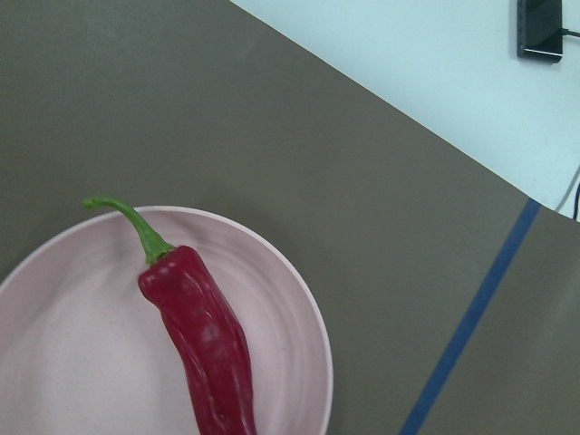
Depth to the spot at column 279, row 140, please. Answer in mm. Roughly is fine. Number only.
283
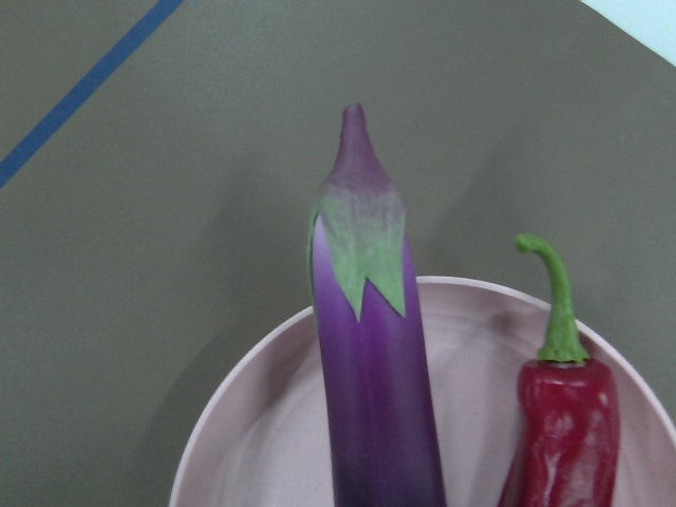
Depth to the spot at column 177, row 117, please. Answer in mm. Roughly is fine. Number only.
239
